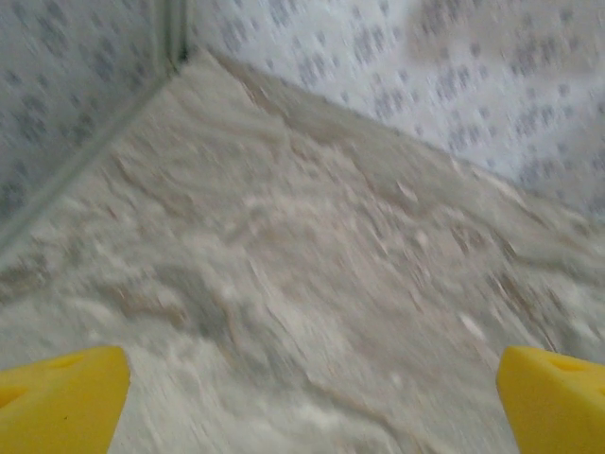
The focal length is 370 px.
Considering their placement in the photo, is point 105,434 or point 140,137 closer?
point 105,434

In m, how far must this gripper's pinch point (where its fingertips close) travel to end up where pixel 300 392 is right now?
0.251

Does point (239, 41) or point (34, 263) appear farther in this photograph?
point (239, 41)

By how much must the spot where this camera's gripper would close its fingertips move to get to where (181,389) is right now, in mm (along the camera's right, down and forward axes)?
(-102, 95, 204)

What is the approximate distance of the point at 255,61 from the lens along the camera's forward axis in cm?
52.5

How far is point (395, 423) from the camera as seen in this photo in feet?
1.071

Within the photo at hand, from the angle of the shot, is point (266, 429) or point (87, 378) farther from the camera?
point (266, 429)

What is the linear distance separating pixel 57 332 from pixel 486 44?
518mm

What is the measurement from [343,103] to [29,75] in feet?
1.203

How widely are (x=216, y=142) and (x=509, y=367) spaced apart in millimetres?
408

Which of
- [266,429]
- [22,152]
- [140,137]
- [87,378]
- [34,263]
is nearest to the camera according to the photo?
[87,378]

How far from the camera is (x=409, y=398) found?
13.43 inches

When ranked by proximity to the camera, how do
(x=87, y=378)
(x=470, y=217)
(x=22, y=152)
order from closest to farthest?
(x=87, y=378)
(x=22, y=152)
(x=470, y=217)

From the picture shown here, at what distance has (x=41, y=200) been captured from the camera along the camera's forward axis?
0.357m

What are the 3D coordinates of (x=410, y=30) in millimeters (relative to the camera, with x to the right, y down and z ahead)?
(123, -233, 435)

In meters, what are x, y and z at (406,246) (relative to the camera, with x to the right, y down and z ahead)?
(0.116, 0.022, 0.434)

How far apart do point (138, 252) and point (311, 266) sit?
6.64 inches

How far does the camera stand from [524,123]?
47.8 centimetres

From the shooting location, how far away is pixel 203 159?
0.423 meters

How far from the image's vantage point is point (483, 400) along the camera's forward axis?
1.177 feet

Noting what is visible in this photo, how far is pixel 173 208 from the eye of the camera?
1.249 feet

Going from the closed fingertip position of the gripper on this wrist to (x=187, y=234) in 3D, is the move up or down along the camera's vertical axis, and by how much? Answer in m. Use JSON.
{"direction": "up", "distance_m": 0.029}

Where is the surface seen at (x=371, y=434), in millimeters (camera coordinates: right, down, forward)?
(55, 178, 316)

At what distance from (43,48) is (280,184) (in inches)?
10.04

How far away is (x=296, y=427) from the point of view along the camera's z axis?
305mm

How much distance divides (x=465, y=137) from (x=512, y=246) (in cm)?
16.2

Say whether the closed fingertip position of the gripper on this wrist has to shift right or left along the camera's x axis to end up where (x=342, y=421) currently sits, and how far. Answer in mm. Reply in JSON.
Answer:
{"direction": "right", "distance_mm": 29}
